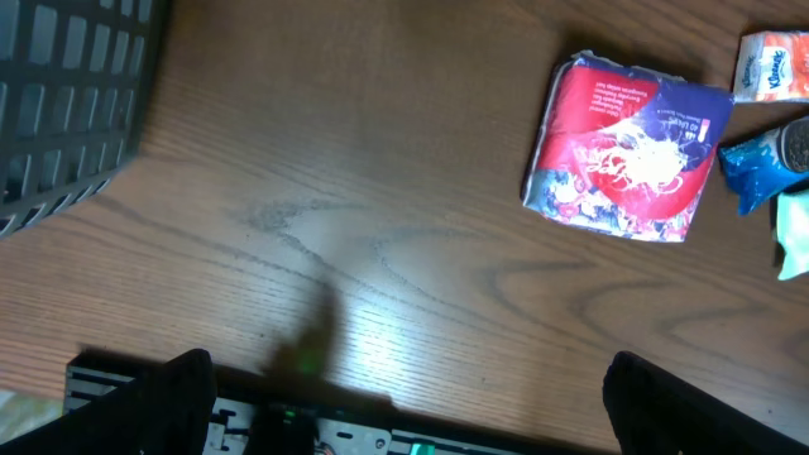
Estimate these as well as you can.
Advance the TCP 50 centimetres along its approach direction: would it remain short of the orange-and-white packet? Reply YES or NO.
Answer:
NO
Give the lateral move that would center the gripper on the orange-and-white packet. Give it in centimeters.
Answer:
I'd say 28.8 centimetres right.
Up or down in my own frame, to aim at the orange-and-white packet?
Answer:
Up, as the camera sees it.
